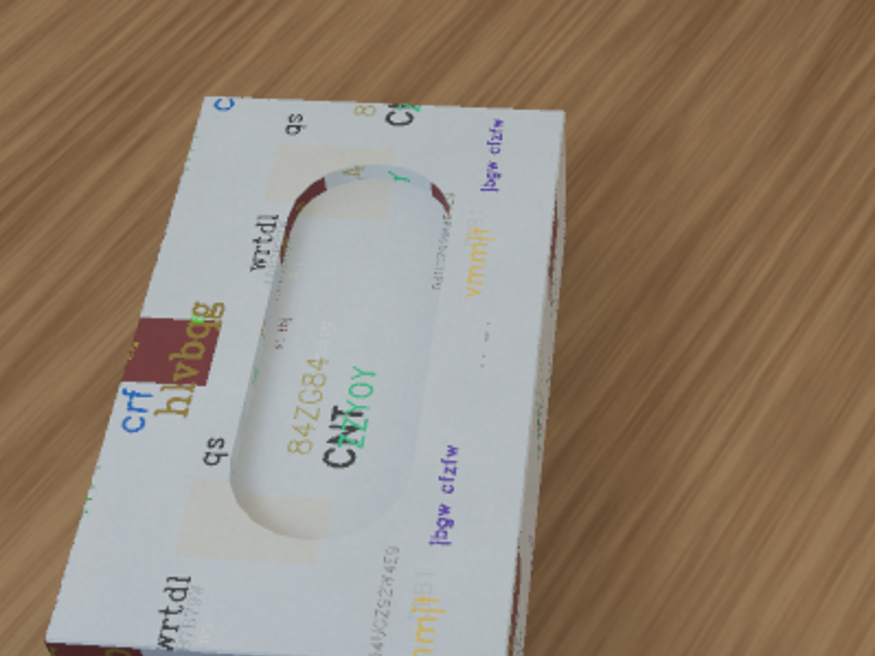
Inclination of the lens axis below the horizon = 49 degrees
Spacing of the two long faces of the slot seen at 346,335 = 3.7 cm
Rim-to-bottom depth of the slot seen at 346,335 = 0.5 cm
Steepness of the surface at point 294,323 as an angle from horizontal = 0 degrees
